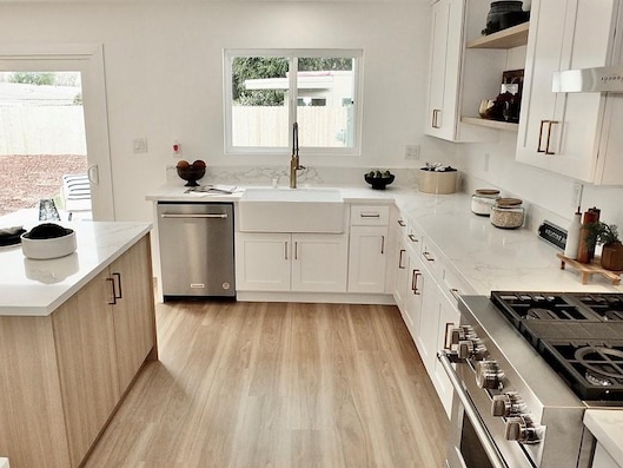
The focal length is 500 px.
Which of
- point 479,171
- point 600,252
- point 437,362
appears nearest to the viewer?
point 600,252

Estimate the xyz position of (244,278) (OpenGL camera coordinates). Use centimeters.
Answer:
(-53, -35, -388)

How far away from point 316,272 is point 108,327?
187 cm

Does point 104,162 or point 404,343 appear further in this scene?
point 104,162

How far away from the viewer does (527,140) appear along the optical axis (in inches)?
90.7

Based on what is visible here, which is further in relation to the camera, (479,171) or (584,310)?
(479,171)

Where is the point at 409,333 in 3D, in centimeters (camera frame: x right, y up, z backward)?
(68, -69, -350)

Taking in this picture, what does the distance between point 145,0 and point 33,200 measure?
81.5 inches

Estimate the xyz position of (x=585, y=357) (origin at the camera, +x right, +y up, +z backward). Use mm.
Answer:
(749, -338, -1402)

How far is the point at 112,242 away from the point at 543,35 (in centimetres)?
217

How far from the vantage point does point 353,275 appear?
387 cm

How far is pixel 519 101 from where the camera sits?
2.82 meters

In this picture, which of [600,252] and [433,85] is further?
[433,85]

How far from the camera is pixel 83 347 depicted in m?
2.00

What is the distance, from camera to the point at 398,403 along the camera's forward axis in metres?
2.69

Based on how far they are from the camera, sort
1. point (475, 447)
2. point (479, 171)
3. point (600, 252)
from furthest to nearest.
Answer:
1. point (479, 171)
2. point (600, 252)
3. point (475, 447)

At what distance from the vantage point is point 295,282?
3899 millimetres

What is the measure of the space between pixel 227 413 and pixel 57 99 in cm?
314

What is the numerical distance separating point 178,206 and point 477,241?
2.18 meters

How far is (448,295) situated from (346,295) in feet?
5.28

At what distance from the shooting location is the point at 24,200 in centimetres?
444

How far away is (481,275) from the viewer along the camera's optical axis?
213 cm

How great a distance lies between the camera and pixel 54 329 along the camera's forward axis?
175 centimetres
